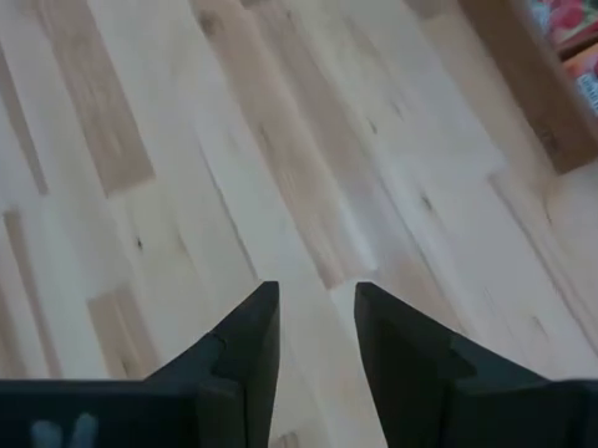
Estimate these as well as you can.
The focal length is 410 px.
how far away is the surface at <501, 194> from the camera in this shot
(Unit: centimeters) I'd estimate 32.6 cm.
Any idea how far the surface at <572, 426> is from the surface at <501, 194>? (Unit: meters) 0.320 m or so.
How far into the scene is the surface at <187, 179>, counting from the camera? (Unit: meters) It's 0.332 m away.
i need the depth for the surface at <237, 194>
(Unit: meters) Depth: 0.329 m.
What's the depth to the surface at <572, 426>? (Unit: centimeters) Estimated at 3.9 cm.
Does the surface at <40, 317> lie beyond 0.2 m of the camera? yes
